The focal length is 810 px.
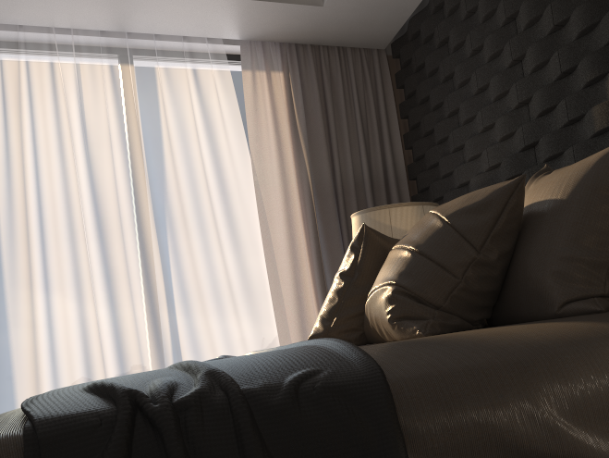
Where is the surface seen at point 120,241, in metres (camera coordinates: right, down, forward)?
(-0.96, 0.07, 4.56)

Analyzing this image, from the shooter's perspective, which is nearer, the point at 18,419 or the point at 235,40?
the point at 18,419

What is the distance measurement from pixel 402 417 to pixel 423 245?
87cm

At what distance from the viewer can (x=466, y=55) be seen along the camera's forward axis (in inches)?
164

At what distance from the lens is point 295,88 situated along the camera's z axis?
5080 millimetres

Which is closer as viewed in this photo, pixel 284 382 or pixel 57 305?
pixel 284 382

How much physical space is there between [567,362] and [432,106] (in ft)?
10.7

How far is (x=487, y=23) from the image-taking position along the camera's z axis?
3887mm

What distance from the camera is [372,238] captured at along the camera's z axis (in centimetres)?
251

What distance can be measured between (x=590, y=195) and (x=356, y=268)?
821 millimetres

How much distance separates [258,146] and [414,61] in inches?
41.5

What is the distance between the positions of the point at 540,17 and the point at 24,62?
2.75 m

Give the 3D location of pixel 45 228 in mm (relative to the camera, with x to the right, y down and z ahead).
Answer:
(-1302, 0, 4475)

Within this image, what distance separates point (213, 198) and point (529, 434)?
11.9ft

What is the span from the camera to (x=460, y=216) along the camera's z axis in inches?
85.5

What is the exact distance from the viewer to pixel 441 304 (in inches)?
83.3

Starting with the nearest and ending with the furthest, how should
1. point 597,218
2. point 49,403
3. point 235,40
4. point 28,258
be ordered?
point 49,403
point 597,218
point 28,258
point 235,40

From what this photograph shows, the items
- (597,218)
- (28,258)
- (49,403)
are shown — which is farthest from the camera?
(28,258)

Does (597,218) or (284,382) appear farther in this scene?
(597,218)

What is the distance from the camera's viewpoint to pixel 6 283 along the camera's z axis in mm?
4383

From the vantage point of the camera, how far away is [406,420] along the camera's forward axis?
1386mm

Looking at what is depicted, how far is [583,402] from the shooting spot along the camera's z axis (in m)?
1.44

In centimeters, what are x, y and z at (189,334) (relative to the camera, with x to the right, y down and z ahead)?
(-62, 58, 466)
